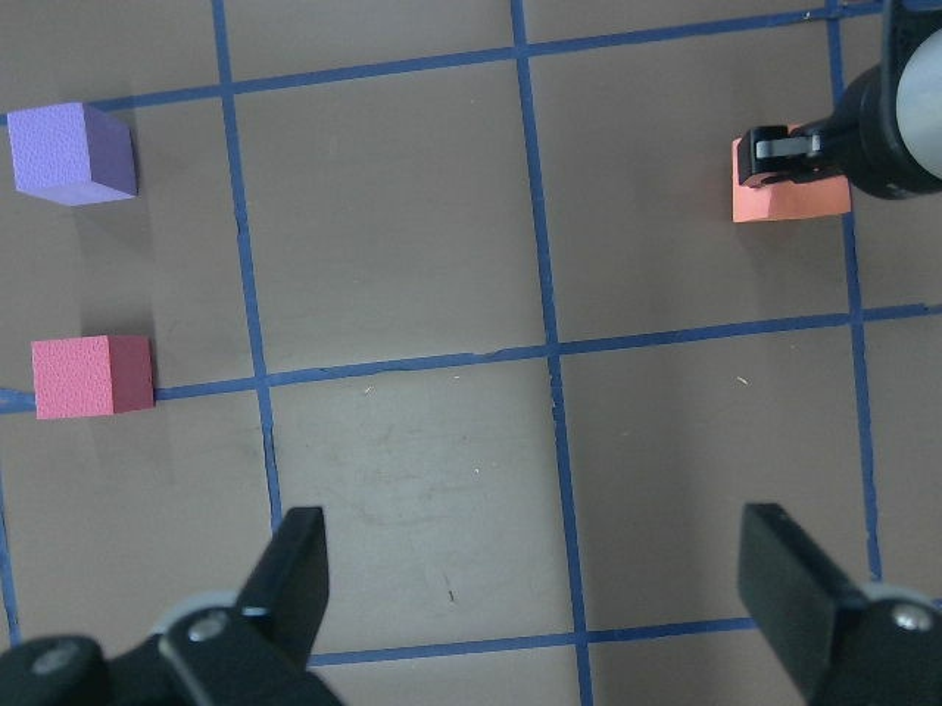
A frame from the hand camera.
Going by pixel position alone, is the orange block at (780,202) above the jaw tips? Yes.
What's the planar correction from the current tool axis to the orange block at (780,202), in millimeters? It's 189 mm to the right and 74 mm up.
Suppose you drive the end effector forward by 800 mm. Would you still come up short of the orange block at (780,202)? No
